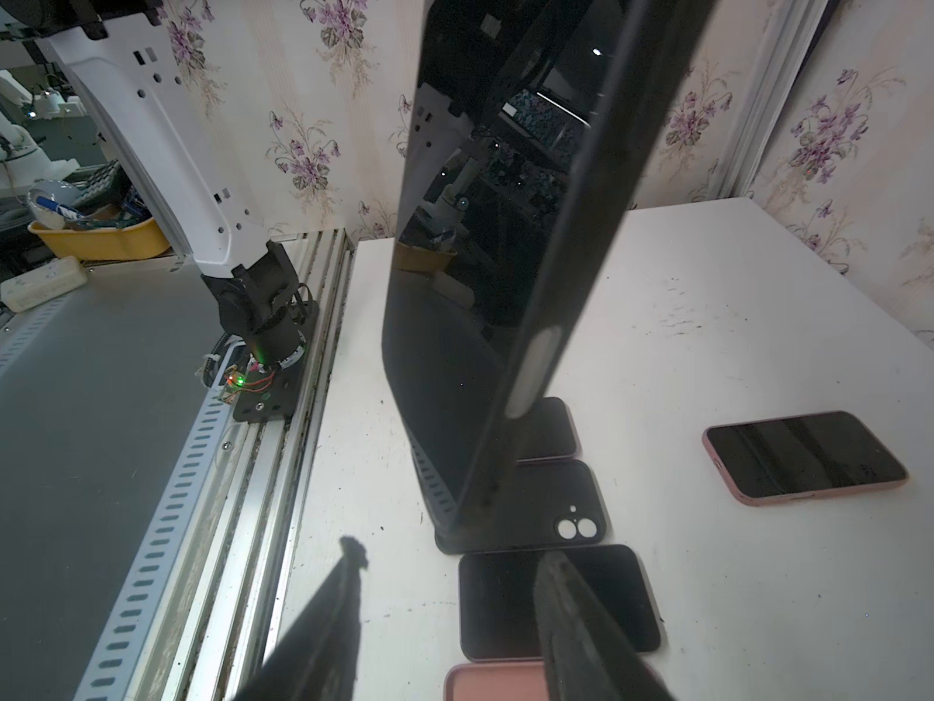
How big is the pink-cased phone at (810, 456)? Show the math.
Actual size ~ 15.6 cm
Endpoints: (718, 468), (886, 447)
Apparent size = sqrt((886 - 718)**2 + (468 - 447)**2) = 169 px
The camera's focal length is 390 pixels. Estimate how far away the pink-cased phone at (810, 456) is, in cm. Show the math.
Depth = focal length * actual size / apparent size = 390 * 15.6 / 169 = 36.0 cm
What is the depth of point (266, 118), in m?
0.634
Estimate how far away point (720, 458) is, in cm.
37.5
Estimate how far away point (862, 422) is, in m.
0.397
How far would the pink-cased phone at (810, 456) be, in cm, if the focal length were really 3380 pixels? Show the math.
Depth = focal length * actual size / apparent size = 3380 * 15.6 / 169 = 312.0 cm
